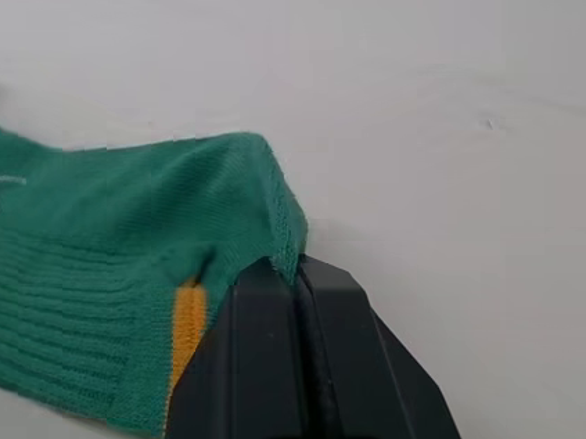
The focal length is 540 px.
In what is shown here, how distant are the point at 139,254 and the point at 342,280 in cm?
7.7

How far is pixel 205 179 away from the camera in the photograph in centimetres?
14.0

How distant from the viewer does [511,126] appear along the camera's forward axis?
21.7 centimetres

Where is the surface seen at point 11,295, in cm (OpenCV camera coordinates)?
(-7.5, 2.0, 13.7)

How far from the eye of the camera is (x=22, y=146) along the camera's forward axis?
0.587 ft

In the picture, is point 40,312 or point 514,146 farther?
point 514,146

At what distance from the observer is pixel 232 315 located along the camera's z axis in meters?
0.07

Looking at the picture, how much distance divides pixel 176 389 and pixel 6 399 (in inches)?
3.20

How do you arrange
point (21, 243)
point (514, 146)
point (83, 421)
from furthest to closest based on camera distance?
point (514, 146) > point (21, 243) > point (83, 421)

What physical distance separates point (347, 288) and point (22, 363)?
90mm

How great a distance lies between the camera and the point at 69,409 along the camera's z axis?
117 millimetres

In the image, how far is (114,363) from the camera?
0.12 meters

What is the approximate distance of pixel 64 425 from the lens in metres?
0.12

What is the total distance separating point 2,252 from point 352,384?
0.407ft

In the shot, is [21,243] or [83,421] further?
[21,243]

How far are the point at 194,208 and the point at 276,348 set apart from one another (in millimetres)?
80

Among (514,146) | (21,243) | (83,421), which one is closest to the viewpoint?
(83,421)

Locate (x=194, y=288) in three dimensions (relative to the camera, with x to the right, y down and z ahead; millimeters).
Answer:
(-23, 16, 126)

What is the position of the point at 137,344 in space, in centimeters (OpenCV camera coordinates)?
(-3.6, 2.9, 12.2)

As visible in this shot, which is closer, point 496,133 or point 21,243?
point 21,243

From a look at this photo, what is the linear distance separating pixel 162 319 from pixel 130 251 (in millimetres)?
27

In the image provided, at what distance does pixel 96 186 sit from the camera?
158 mm

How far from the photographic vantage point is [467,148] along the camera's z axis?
0.21 meters
